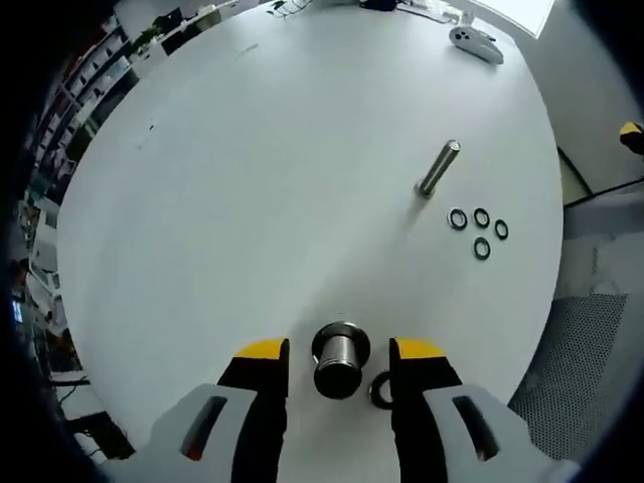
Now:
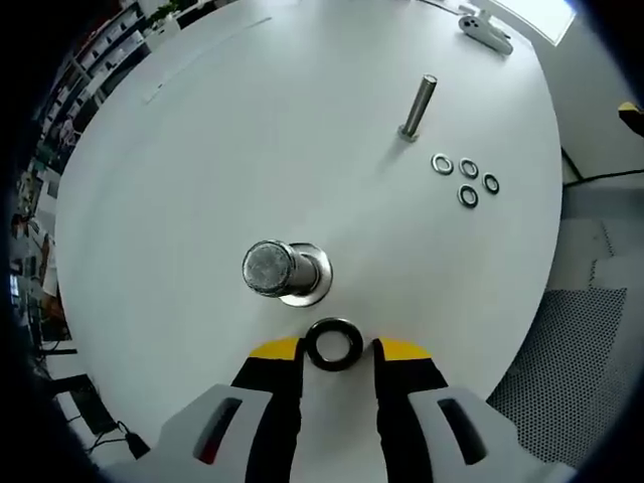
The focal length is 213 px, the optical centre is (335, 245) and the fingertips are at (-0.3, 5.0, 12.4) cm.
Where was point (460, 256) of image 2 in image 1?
[475, 306]
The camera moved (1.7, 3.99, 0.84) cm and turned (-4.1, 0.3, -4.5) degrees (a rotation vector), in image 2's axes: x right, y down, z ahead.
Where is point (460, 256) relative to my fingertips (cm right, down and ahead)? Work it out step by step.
In image 1: (475, 306)
Lens distortion: too large to triangulate
Estimated depth ≈ 13.4 cm
Right of the camera ≈ 9.0 cm
Down from the camera ≈ 0.8 cm
From the fingertips = (right, down, depth) − fingertips = (9.0, 0.8, 13.4) − (-0.3, 5.0, 12.4) = (9.3, -4.2, 1.0) cm
Between the fingers? no
